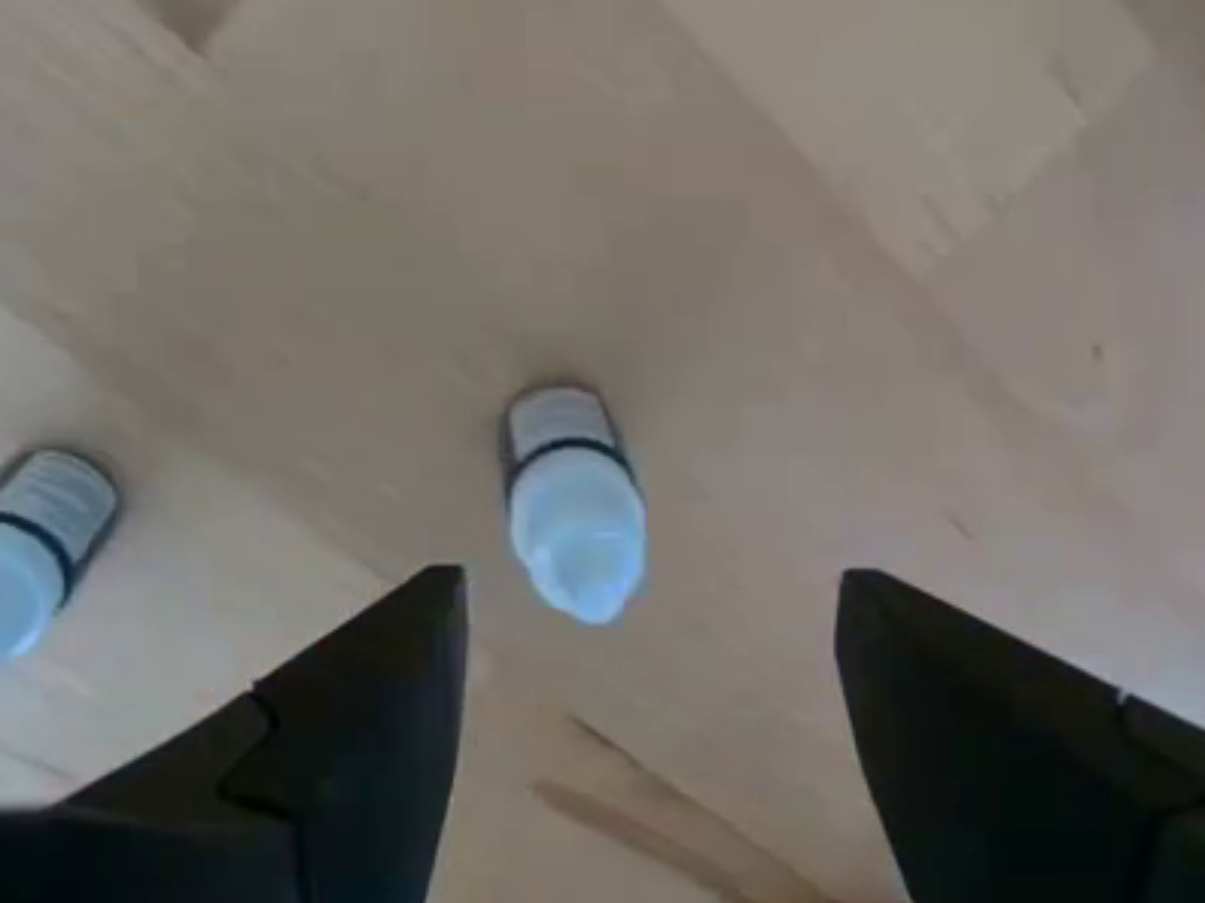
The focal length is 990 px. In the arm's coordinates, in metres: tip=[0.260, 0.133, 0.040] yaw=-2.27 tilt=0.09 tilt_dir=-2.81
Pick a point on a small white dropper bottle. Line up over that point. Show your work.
Small white dropper bottle: pixel (573, 500)
Spot straight below the gripper: (649, 555)
Error right in the image ~ -0.009 m
Error up in the image ~ 0.005 m
Image right, in the arm's axes = (cos(yaw), sin(yaw)) = (cos(-2.27), sin(-2.27)) = (-0.644, -0.765)
Image up, in the arm's axes = (-sin(yaw), cos(yaw)) = (0.765, -0.644)
Move = error right * image right + error up * image up = -0.009 * (-0.644, -0.765) + 0.005 * (0.765, -0.644) = (0.010, 0.004) m
Goal = tip + move = (0.260, 0.133) + (0.010, 0.004) = (0.270, 0.137) m
Distance to move = sqrt(0.010**2 + 0.004**2) = 0.011 m
Lined up already (within 0.02 m)? 0.011 < 0.02, so yes
